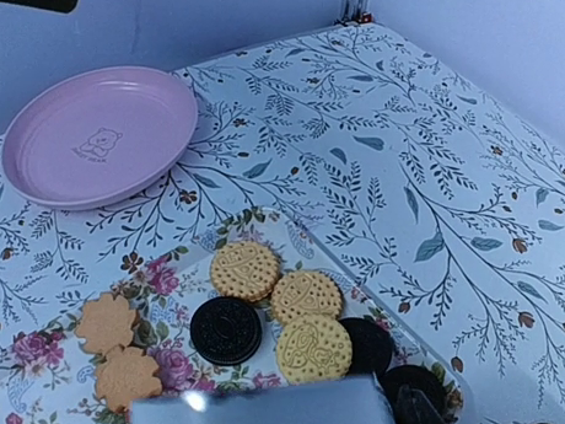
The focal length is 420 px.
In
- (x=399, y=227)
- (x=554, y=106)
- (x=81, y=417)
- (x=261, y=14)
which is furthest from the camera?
(x=261, y=14)

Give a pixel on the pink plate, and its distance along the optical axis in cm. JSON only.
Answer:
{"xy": [98, 135], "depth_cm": 38.3}

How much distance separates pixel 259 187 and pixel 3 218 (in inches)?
9.31

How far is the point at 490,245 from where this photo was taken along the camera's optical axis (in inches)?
12.78

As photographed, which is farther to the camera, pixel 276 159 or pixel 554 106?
pixel 554 106

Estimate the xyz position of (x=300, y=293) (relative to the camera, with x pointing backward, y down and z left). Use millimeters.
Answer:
(-277, 54, -12)

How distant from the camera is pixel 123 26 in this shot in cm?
46.4

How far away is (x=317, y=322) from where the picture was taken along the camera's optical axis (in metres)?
0.248

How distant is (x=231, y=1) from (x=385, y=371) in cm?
49.6

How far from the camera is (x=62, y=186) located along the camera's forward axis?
0.341 meters

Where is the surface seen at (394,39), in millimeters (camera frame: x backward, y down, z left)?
(-550, -247, -159)

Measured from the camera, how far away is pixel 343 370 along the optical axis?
0.765 feet

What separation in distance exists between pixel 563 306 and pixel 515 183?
14.0 centimetres

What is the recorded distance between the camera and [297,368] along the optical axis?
243 mm

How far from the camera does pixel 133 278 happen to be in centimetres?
27.5

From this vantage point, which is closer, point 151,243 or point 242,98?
point 151,243

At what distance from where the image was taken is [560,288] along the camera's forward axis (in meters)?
0.296

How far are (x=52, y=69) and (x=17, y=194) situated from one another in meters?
0.196
